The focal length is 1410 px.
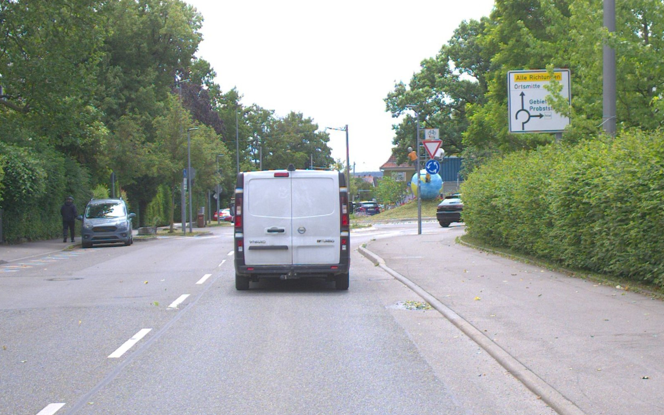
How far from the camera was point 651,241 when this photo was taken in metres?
20.7

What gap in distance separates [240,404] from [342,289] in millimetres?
11552

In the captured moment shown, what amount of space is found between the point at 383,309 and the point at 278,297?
2.46 m

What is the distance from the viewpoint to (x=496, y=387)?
1115cm

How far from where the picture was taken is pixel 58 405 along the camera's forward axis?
33.3ft

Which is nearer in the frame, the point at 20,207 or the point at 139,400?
the point at 139,400

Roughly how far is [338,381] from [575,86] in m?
23.8

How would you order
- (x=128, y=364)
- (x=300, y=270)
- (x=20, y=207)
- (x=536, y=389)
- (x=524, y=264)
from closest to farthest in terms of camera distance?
(x=536, y=389)
(x=128, y=364)
(x=300, y=270)
(x=524, y=264)
(x=20, y=207)

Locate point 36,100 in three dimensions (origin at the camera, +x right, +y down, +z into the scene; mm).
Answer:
(-13793, -4975, 65923)

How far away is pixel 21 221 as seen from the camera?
48.4m

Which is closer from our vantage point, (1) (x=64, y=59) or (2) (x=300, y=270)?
(2) (x=300, y=270)

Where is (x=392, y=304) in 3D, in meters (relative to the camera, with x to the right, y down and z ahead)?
(0.82, 1.30, 19.12)

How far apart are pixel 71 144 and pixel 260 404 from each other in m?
46.9

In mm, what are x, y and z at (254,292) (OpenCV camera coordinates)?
(-1171, 1282, 21323)

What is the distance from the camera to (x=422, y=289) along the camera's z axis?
71.7ft

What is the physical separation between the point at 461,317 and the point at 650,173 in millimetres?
4770

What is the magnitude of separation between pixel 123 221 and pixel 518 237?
1907 centimetres

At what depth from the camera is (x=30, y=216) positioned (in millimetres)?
49002

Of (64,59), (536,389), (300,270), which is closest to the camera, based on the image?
(536,389)

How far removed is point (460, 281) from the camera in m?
23.0

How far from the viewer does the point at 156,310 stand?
18.3 metres

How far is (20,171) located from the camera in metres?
47.9

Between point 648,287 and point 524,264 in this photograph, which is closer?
point 648,287
